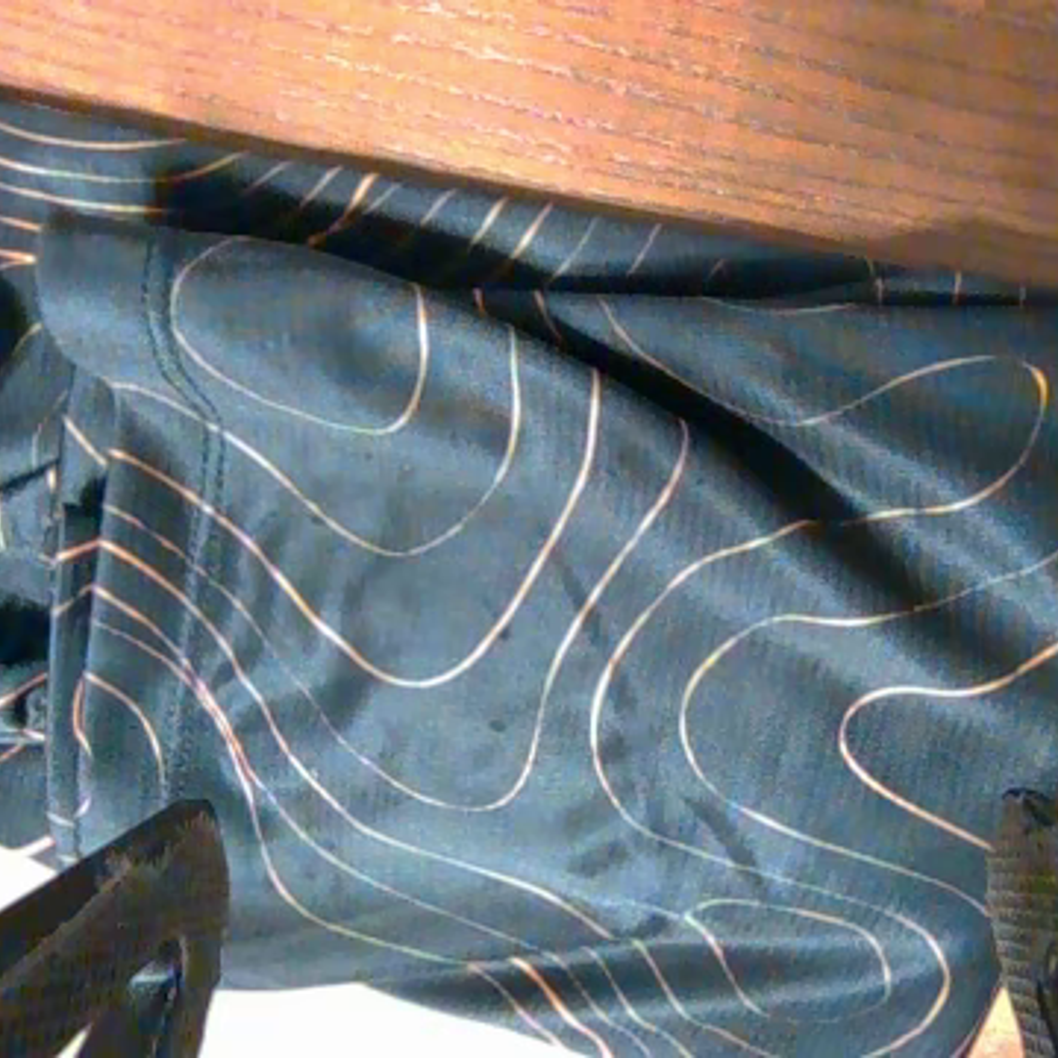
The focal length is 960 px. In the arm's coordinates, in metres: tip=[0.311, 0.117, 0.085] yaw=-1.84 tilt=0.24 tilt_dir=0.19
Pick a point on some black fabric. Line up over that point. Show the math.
Black fabric: at (539, 542)
Going straight down, the gripper lands at: (651, 609)
Error right in the image ≈ -0.022 m
Error up in the image ≈ 0.012 m
Image right, in the arm's axes = (cos(yaw), sin(yaw)) = (cos(-1.84), sin(-1.84)) = (-0.266, -0.964)
Image up, in the arm's axes = (-sin(yaw), cos(yaw)) = (0.964, -0.266)
Move = error right × image right + error up × image up = -0.022 × (-0.266, -0.964) + 0.012 × (0.964, -0.266) = (0.017, 0.018) m
Goal = tip + move = (0.311, 0.117) + (0.017, 0.018) = (0.328, 0.135) m
Distance to move = √(0.017² + 0.018²) = 0.025 m
Lined up to begin with (within 0.02 m)? 0.025 ≥ 0.02, so no
